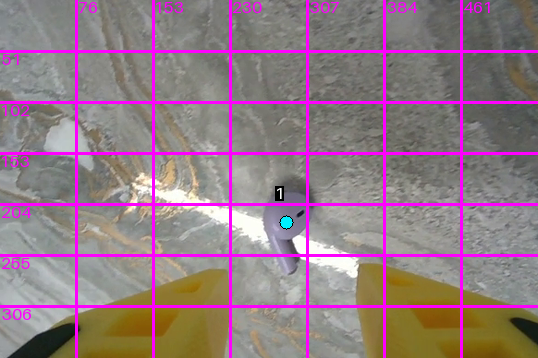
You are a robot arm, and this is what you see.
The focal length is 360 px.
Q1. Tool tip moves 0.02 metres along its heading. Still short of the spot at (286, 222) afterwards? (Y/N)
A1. Y.

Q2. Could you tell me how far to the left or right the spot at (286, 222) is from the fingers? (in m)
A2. Something like 0.002 metres left.

